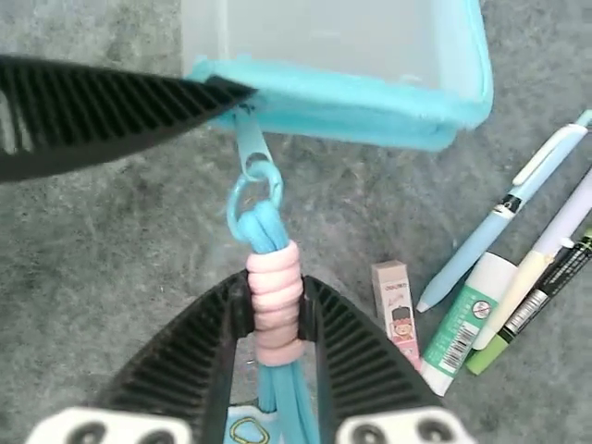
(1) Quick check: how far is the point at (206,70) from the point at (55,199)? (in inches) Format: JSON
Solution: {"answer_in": 5.2}
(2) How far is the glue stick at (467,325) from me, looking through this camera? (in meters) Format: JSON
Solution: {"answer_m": 0.229}
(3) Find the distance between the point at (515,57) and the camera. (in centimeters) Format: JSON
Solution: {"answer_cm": 25.1}
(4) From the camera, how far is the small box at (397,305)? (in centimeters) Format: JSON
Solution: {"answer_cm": 22.5}
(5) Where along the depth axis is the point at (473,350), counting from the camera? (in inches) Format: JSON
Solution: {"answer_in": 9.6}
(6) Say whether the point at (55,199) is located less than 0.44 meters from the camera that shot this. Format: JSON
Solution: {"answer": true}
